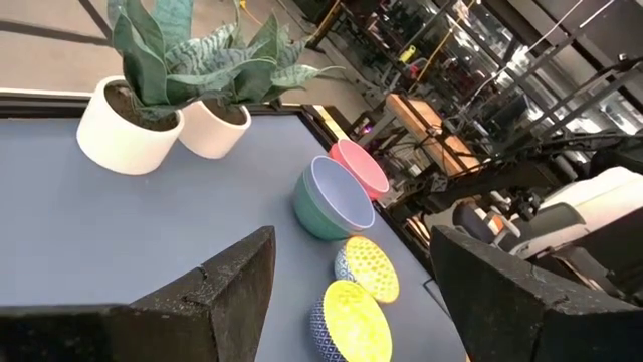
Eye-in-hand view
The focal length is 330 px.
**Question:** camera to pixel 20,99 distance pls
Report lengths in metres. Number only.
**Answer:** 0.351

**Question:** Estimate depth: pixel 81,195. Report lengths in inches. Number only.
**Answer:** 13.3

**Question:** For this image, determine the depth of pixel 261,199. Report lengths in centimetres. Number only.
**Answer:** 53.5

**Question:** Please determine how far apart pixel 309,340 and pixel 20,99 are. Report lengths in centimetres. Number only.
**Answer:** 43.4

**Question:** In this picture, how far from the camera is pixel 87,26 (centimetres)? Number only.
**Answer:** 181.5

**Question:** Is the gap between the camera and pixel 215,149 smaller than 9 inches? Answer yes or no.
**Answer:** no

